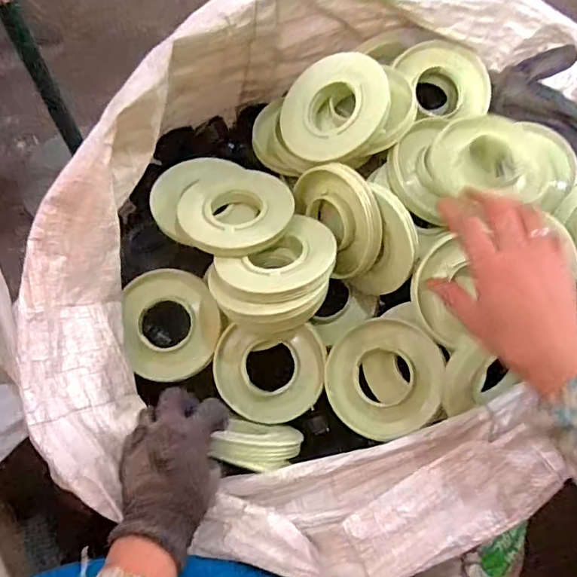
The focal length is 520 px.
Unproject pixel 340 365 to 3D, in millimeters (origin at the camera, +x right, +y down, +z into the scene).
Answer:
(59, 88, 588)

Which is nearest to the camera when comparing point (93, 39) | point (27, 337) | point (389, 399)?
point (27, 337)

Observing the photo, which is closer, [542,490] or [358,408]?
[542,490]

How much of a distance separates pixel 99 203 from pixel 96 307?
126 mm

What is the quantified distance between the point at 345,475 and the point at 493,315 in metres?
0.227

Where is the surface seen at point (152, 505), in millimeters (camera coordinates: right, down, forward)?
(-108, 172, 409)

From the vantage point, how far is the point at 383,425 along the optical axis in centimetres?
55.8

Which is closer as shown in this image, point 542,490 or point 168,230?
point 542,490

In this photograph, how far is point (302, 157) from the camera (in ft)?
2.037

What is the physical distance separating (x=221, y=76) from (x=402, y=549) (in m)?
0.548

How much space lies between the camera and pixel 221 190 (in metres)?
0.605

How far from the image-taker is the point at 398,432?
1.811 feet

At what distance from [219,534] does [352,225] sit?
0.334 metres

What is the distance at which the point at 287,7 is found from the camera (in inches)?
23.55

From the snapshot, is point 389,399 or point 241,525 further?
point 389,399

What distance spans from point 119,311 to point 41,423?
155mm

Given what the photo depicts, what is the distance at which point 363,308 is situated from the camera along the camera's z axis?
24.93 inches

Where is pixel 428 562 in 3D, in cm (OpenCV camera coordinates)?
(11.8, 23.0, 43.3)

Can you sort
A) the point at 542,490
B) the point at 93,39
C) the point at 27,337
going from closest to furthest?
the point at 542,490 < the point at 27,337 < the point at 93,39

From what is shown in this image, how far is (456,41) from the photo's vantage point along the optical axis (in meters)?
0.624

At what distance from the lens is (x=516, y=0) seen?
0.584 metres

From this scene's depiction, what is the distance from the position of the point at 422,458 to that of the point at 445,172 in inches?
12.22

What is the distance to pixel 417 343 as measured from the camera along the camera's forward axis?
0.556 metres
